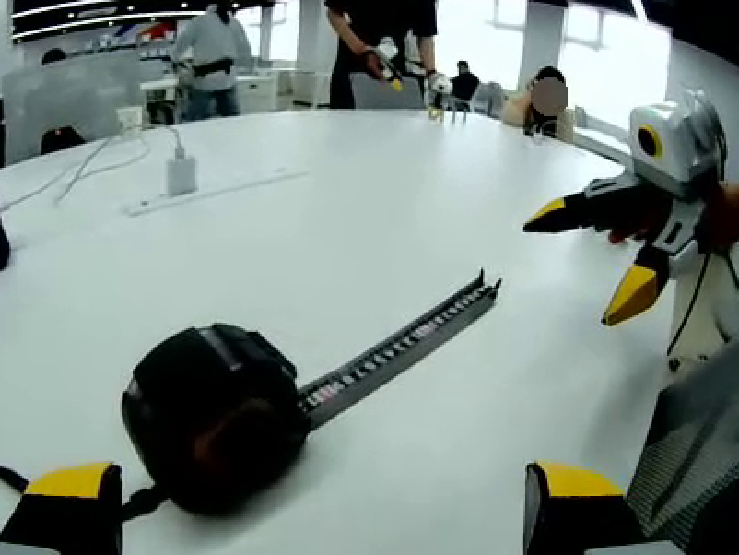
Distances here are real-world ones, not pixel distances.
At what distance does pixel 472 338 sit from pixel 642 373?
187 millimetres

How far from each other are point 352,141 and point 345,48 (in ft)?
2.86

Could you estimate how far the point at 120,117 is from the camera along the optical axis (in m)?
0.78

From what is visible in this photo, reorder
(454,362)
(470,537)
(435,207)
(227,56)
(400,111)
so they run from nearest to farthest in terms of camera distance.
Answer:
1. (470,537)
2. (454,362)
3. (435,207)
4. (400,111)
5. (227,56)

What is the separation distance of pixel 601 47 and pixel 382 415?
19.639 ft

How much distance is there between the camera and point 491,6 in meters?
4.79

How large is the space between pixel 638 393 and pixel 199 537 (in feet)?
1.18

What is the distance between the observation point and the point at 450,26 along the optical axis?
5.39 metres

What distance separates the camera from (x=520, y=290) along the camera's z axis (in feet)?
1.34

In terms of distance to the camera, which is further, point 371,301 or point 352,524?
point 371,301

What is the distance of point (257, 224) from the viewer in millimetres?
465

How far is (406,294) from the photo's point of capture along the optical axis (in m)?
0.37

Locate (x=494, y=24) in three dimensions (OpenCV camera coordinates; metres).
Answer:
(2.024, -3.892, 4.886)

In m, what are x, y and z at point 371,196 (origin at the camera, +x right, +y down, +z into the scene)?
(0.004, -0.125, 0.594)

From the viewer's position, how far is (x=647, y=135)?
23.1 centimetres

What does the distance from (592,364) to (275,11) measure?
7.16 meters

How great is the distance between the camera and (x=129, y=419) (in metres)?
0.14

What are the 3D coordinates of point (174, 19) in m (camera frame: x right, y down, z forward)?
(-3.131, -4.392, 4.855)

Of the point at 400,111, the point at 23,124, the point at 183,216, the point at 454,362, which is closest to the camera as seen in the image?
the point at 454,362

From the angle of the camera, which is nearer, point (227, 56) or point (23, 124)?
point (23, 124)

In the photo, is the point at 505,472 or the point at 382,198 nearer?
the point at 505,472

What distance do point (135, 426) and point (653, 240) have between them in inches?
13.77

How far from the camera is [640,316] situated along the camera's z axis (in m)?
0.39
